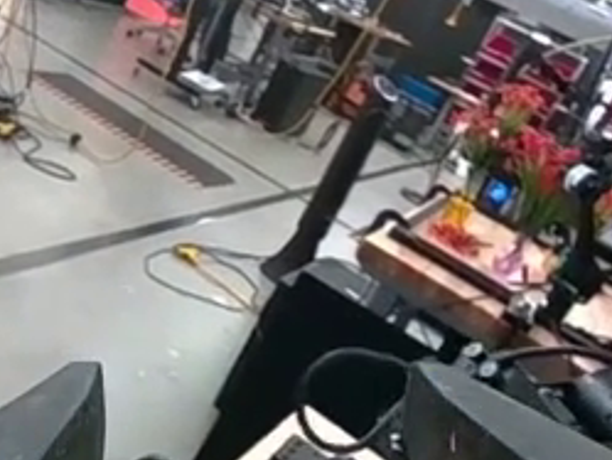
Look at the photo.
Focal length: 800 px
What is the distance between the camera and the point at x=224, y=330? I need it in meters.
3.000 meters
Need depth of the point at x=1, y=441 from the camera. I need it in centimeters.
7.5 centimeters
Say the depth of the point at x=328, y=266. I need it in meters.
1.946 meters
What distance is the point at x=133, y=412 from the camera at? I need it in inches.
88.4 inches
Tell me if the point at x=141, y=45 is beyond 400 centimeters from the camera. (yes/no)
yes
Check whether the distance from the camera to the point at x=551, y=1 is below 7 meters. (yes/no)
yes
